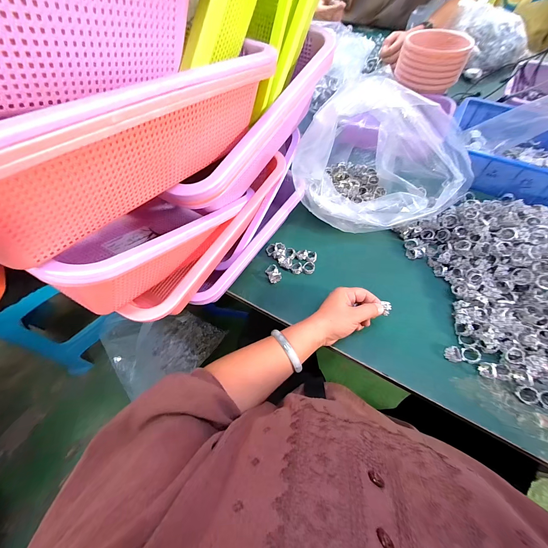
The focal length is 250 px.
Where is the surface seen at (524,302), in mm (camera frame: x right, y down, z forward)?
(376, 42, 377)

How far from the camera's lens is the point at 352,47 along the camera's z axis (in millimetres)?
635

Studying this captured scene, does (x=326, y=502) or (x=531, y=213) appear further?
(x=531, y=213)

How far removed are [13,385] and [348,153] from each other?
153.2 centimetres

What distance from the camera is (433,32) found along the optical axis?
0.61 metres

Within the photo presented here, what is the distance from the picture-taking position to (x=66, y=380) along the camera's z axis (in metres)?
1.04

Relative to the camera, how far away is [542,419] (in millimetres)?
339

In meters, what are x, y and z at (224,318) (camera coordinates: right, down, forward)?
(-0.198, 0.179, 1.008)

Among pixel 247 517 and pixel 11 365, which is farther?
pixel 11 365

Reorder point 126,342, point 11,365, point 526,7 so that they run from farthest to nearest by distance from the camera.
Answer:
point 526,7 → point 11,365 → point 126,342

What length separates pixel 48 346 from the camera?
37.37 inches

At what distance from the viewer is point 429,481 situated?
0.20 meters

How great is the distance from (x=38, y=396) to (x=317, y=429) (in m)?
1.32

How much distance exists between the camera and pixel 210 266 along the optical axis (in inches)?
14.42

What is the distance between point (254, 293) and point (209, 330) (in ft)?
2.19

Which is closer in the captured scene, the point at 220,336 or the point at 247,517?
the point at 247,517

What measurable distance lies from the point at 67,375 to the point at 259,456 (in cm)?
122.1

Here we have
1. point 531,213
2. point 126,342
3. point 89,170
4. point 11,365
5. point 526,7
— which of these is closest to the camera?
point 89,170

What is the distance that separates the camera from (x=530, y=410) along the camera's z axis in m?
0.35

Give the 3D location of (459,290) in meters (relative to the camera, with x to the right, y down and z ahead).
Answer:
(0.307, 0.027, 0.416)

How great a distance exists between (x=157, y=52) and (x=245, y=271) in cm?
33.7

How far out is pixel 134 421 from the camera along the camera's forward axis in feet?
0.82
